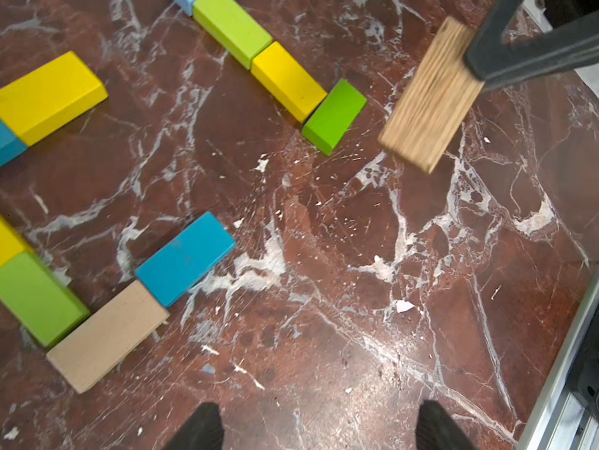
Which way, and how far, should the hand shift sideways to be centered on the dark wood block at (429, 97) (centimetres)? Tell me briefly.
Looks like 5.0 cm to the right.
Along the direction of approach, how far does the dark wood block at (429, 97) lie ahead of the tips (centimetres)? Tell me briefly.
Looks like 9.5 cm.
